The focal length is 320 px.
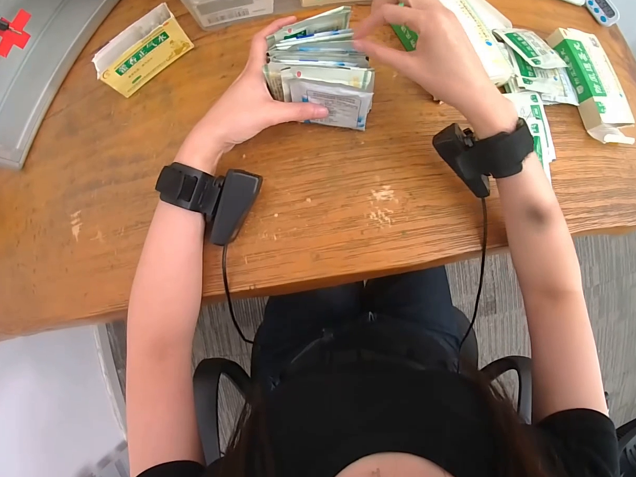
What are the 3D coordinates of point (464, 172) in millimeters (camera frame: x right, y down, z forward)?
(121, -55, 241)

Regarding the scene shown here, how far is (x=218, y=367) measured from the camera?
472mm

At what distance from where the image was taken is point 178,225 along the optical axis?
259mm

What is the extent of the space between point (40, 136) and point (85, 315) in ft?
0.933

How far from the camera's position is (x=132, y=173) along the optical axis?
32.0 cm

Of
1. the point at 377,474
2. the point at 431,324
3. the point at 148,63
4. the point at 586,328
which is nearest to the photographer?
the point at 377,474

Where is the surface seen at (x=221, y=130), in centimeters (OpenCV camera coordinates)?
(-7.9, -8.9, 24.6)

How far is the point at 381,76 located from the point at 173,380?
368 millimetres

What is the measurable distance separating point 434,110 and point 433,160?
0.058 metres

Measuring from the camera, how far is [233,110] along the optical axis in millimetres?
247

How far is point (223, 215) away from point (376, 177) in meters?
0.151

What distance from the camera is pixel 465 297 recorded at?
101.7 cm

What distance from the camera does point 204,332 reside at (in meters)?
1.043

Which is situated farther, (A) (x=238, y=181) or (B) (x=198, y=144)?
(A) (x=238, y=181)

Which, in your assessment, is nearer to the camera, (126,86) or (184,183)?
(184,183)

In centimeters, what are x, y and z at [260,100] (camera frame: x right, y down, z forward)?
(-4.8, -11.8, 25.3)

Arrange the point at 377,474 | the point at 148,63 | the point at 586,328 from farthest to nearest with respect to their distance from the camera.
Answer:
the point at 148,63
the point at 586,328
the point at 377,474

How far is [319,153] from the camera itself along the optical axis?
0.315m

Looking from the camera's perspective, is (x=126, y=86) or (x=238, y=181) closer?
(x=238, y=181)

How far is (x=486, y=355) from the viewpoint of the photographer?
1000 mm

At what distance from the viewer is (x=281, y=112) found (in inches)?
10.23

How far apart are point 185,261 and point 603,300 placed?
1.525 m

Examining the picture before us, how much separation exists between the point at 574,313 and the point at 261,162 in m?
0.338
